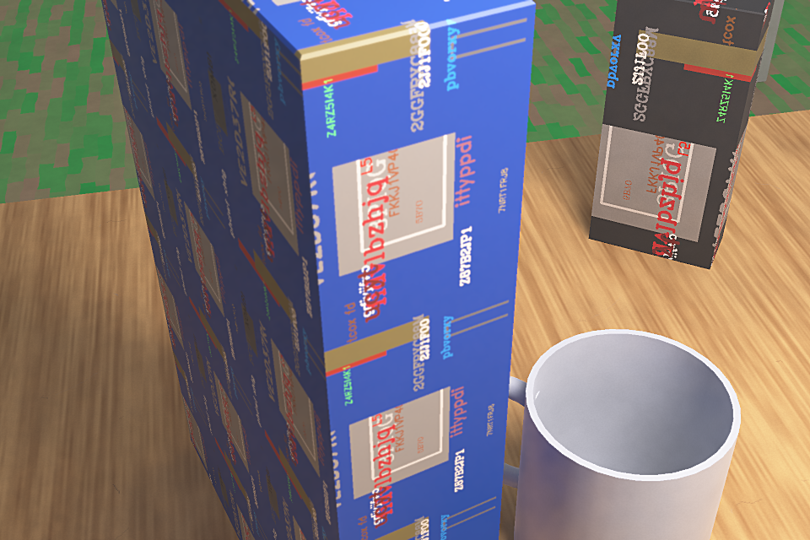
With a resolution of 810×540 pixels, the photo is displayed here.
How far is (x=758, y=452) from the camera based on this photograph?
0.548 meters

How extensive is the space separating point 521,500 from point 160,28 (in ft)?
0.878

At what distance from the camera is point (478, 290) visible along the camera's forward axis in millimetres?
282

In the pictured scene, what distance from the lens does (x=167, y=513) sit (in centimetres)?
52.2

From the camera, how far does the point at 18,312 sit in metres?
0.646

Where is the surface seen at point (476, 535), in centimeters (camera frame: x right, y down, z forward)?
(2.4, 8.9, 35.0)

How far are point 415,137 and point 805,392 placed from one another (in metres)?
0.419

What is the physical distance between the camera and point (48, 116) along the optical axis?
207.0 centimetres

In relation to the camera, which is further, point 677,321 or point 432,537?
point 677,321

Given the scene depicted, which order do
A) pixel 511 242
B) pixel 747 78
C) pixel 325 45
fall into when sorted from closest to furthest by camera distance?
pixel 325 45 < pixel 511 242 < pixel 747 78

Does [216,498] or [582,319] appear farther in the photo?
[582,319]

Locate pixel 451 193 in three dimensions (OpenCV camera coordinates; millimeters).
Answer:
(12, -19, 257)

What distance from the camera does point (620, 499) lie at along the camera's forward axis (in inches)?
16.36

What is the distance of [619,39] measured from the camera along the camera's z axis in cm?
60.6

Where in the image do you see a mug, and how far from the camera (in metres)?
[622,429], 0.512 metres

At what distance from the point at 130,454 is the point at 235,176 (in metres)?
0.302

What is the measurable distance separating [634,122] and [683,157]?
1.43 inches

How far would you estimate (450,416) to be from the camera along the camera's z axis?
1.007 ft
